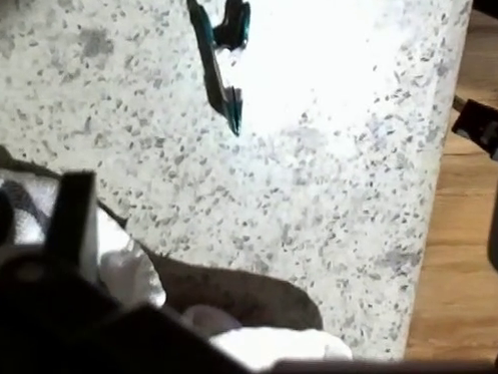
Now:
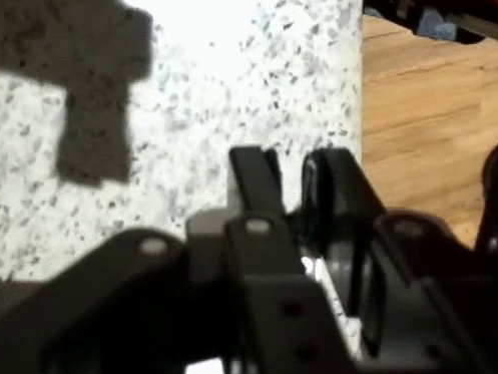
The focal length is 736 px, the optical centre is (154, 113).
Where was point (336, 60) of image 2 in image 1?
[420, 163]
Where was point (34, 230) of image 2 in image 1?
[191, 227]
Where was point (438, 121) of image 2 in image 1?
out of view
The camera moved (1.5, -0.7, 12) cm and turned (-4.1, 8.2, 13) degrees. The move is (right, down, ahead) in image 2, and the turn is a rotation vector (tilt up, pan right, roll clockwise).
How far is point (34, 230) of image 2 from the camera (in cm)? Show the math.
Same point in image 1: (191, 227)
Lens distortion: small
Corrected for the turn = (191, 227) rotated by (4.1, -8.2, -13) degrees = (105, 175)
Parallax in x = 105 − 34 = 71 px
Pixels from centre = 105 − 154 = -49 px
Depth = (focal length × move right − pixels from centre × move ahead) / parallax = (736 × 1.5 − (-49) × 12) / 71 = (1104 − (-588)) / 71 = 1692 / 71 = 23.8 cm
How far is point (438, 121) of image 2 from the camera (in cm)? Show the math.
Same point in image 1: out of view, so can't triangulate
Estimated depth ≈ 148.6 cm
